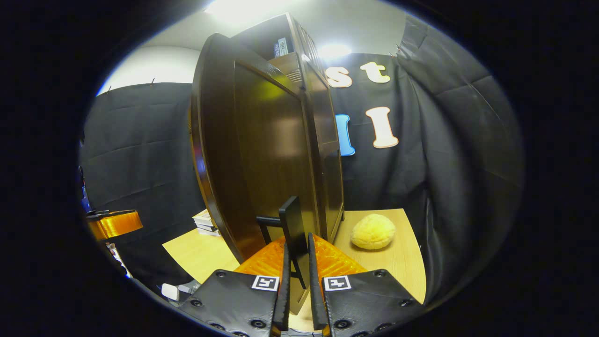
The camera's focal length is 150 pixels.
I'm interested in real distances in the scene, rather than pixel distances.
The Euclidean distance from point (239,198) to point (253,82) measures 0.130 m.
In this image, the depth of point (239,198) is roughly 0.108 m.
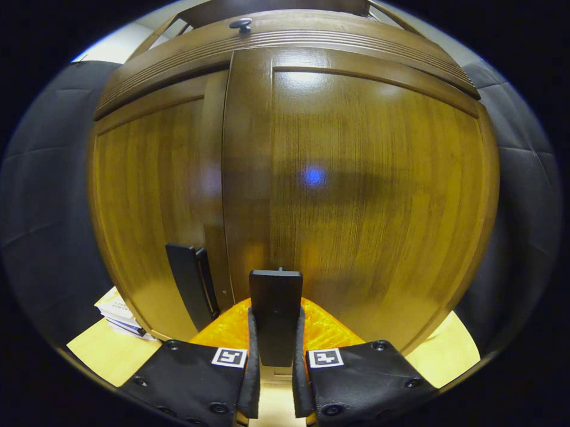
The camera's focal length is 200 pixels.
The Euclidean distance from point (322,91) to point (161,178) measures 0.173 m.
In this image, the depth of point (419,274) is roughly 0.149 m.
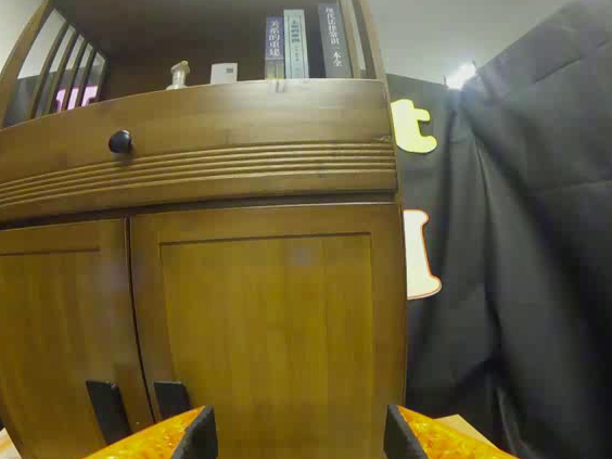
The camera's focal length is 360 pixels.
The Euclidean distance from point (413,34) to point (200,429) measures 1.586 m.
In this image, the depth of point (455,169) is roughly 1.142 m.
